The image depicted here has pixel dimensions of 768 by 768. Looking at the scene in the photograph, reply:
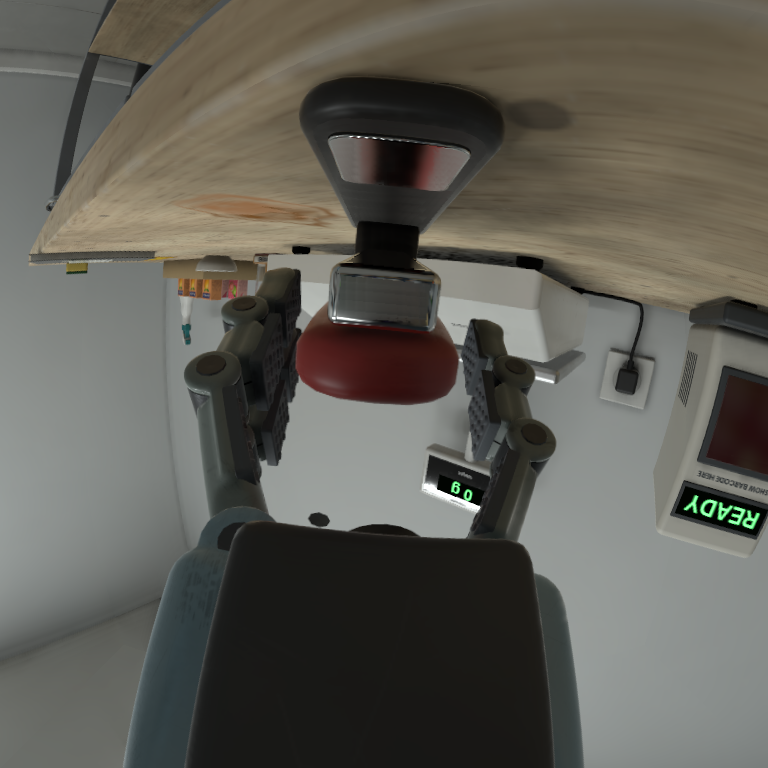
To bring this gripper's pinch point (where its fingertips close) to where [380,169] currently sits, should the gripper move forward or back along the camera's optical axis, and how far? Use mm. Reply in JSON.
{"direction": "back", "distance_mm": 68}

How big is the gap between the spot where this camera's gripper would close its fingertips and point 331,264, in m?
0.230

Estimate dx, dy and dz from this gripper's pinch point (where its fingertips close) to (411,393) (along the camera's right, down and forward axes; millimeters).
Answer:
(5, 19, -77)

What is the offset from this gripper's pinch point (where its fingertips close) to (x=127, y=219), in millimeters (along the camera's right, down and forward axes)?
(-163, -87, 48)

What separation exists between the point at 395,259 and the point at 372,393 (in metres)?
0.039

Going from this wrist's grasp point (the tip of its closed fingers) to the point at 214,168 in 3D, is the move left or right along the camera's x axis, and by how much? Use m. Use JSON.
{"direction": "left", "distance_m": 0.055}

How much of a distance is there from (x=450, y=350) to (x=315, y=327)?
26 millimetres

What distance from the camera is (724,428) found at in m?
0.216

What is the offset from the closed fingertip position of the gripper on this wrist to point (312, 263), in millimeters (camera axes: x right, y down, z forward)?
(-70, -101, 218)

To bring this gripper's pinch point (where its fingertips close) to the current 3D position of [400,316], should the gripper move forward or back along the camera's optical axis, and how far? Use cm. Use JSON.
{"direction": "back", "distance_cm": 8.1}

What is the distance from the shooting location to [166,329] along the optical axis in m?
1.549

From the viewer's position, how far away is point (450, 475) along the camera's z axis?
0.682m

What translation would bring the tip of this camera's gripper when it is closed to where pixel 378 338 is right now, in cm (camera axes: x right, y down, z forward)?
(-0.1, 1.0, -7.8)

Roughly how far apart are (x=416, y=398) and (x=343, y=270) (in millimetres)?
26

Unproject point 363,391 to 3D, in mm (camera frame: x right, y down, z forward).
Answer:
(-4, 1, 67)

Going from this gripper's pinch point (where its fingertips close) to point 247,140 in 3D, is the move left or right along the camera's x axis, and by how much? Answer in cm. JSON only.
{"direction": "left", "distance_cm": 3.4}

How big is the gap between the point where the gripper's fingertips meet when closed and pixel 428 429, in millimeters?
684

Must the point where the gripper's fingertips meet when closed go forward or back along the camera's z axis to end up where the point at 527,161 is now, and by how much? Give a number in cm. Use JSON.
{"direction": "back", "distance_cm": 6.7}

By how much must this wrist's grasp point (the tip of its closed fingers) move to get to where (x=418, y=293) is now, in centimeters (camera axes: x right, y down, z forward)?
(0.6, 0.3, -8.2)

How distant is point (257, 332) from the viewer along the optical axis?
101 millimetres
